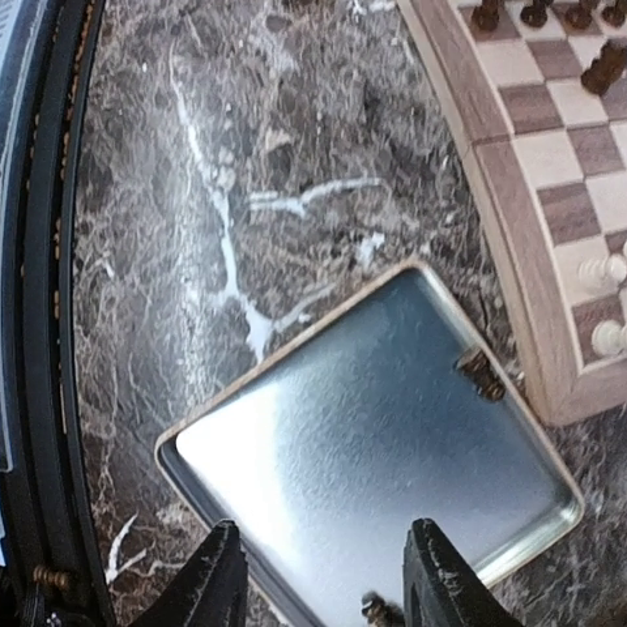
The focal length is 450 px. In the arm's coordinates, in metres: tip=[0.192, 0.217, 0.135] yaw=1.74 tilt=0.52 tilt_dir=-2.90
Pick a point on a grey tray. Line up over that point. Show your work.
Grey tray: at (357, 434)
Spot straight below the gripper: (336, 436)
Error right in the picture ≈ 0.010 m
Error up in the picture ≈ 0.001 m
Picture right, in the arm's axes = (cos(yaw), sin(yaw)) = (cos(1.74), sin(1.74)) = (-0.168, 0.986)
Picture up, in the arm's axes = (-sin(yaw), cos(yaw)) = (-0.986, -0.168)
Move = error right * picture right + error up * picture up = 0.010 * (-0.168, 0.986) + 0.001 * (-0.986, -0.168) = (-0.003, 0.010) m
New position = tip + move = (0.192, 0.217) + (-0.003, 0.010) = (0.189, 0.227) m
Distance to move = sqrt((-0.003)^2 + 0.010^2) = 0.010 m
Lined up to begin with (within 0.02 m)? 0.010 < 0.02, so yes
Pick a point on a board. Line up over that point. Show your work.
Board: at (575, 170)
Spot straight below the gripper: (336, 436)
Error right in the picture ≈ 0.123 m
Error up in the picture ≈ 0.132 m
Picture right, in the arm's axes = (cos(yaw), sin(yaw)) = (cos(1.74), sin(1.74)) = (-0.168, 0.986)
Picture up, in the arm's axes = (-sin(yaw), cos(yaw)) = (-0.986, -0.168)
Move = error right * picture right + error up * picture up = 0.123 * (-0.168, 0.986) + 0.132 * (-0.986, -0.168) = (-0.151, 0.099) m
New position = tip + move = (0.192, 0.217) + (-0.151, 0.099) = (0.041, 0.316) m
Distance to move = sqrt((-0.151)^2 + 0.099^2) = 0.181 m
Lined up to begin with (within 0.02 m)? 0.181 >= 0.02, so no
